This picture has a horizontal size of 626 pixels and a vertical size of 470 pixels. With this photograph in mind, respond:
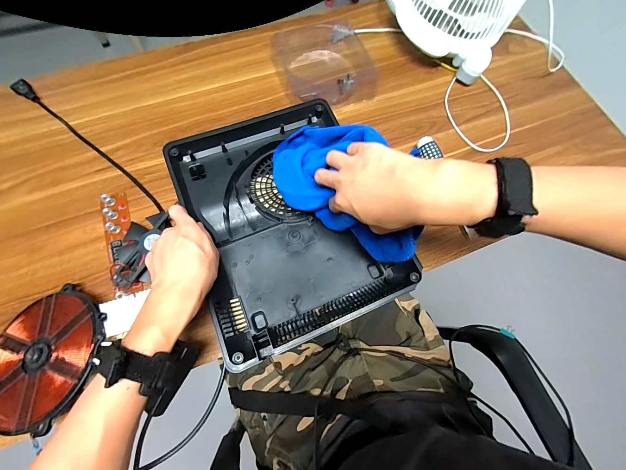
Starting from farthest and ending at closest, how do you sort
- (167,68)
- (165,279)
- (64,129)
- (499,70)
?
(499,70)
(167,68)
(64,129)
(165,279)

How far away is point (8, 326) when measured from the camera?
1.194 ft

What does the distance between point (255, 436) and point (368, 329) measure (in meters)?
0.292

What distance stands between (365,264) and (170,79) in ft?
1.737

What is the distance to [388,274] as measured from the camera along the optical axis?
15.59 inches

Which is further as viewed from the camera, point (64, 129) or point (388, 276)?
point (64, 129)

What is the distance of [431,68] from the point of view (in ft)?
1.925

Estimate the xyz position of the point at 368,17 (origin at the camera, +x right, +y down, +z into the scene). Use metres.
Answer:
(0.126, -0.491, 0.612)

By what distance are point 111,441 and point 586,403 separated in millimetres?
657

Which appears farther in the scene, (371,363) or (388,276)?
(371,363)

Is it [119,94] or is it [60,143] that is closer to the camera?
[60,143]

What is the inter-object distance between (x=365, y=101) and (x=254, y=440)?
684mm

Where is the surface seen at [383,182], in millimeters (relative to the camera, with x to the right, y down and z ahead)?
(66, -49, 253)

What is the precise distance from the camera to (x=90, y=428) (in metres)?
0.201

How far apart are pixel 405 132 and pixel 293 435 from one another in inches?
22.80

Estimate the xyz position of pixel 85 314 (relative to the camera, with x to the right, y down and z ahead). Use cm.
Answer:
(-28.9, 10.1, 34.5)

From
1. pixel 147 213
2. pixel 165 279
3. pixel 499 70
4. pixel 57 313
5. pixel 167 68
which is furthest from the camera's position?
pixel 499 70

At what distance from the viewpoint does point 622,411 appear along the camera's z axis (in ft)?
1.328

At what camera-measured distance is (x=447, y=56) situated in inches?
21.78

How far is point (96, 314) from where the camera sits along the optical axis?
0.348 m

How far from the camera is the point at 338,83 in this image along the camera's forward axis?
540 mm

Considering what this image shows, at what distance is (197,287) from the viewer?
0.289 m

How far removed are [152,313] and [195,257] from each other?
71 mm
